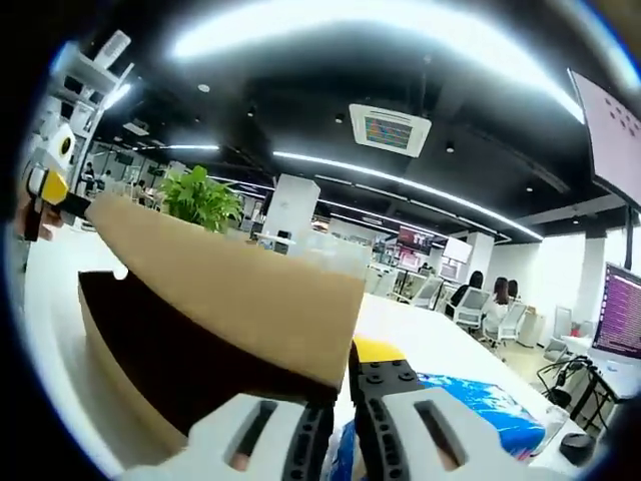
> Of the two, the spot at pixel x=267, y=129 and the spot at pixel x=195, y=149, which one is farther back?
The spot at pixel x=195, y=149
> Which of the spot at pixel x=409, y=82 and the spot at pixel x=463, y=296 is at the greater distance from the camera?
The spot at pixel x=463, y=296
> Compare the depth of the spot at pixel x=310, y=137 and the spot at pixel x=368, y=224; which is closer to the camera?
The spot at pixel x=310, y=137
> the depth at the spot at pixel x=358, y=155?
Approximately 3.50 meters
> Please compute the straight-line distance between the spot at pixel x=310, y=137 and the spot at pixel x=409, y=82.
Approximately 2.03 meters
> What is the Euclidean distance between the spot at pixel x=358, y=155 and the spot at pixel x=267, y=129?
Approximately 1.68 meters
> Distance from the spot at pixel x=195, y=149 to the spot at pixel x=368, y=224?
Approximately 4.81 meters
